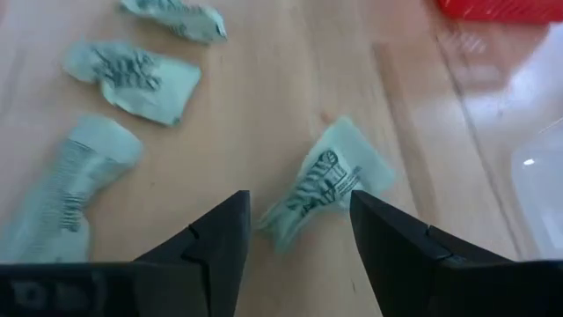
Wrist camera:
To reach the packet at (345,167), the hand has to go right.
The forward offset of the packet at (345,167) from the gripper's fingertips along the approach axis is 0.011 meters.
